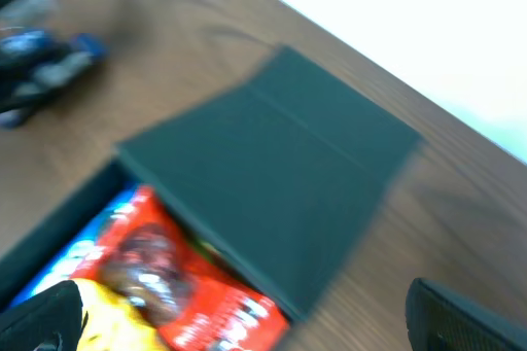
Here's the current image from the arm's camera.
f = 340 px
**If the gripper's fingertips can travel only 10 centimetres, is the lid at pixel (270,165) out of reach? (yes/no)**
yes

**Could you check whether the red packet at pixel (219,323) is right or left of the gripper in this image?**
left

**The direction from the red packet at pixel (219,323) to the lid at pixel (270,165) in the image: down or up?**
up

